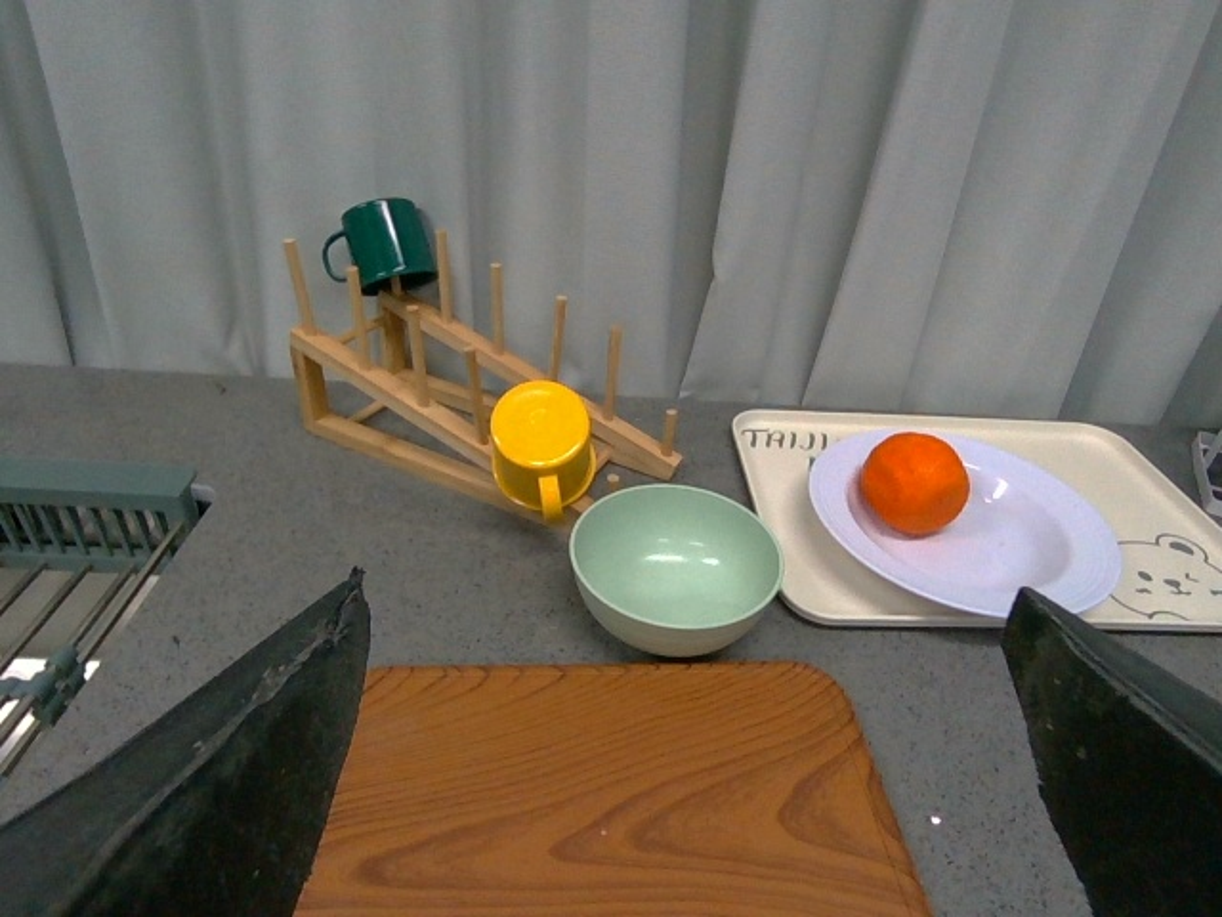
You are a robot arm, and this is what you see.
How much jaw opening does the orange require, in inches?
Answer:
It's about 3.0 inches across.
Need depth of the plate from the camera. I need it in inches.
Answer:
The camera is 24.5 inches from the plate.
